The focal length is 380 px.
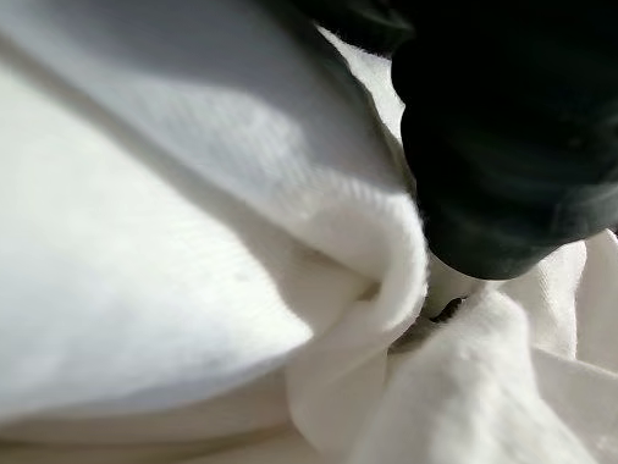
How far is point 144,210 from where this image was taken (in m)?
0.061

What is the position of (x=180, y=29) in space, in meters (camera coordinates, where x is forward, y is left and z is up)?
(0.060, 0.019, 0.030)

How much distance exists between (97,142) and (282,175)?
0.090ft

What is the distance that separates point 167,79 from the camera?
0.194 ft

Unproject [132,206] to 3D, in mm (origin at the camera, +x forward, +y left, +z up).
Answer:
(60, 27, 4)

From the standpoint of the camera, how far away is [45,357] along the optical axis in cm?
5.7

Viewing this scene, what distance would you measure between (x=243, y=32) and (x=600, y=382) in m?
0.102

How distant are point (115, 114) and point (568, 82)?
6.2 cm

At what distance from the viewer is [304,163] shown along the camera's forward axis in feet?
0.210

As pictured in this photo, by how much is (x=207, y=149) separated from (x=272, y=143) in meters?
0.010

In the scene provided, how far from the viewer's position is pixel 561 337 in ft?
0.304

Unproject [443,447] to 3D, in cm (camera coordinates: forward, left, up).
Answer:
(6.6, -2.4, -3.9)

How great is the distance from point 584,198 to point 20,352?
0.087 metres

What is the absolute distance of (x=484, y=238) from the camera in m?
0.063

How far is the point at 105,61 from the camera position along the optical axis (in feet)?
0.187

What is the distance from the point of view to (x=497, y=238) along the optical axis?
63 mm

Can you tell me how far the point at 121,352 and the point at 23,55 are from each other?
43 millimetres

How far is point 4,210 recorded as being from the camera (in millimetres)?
53
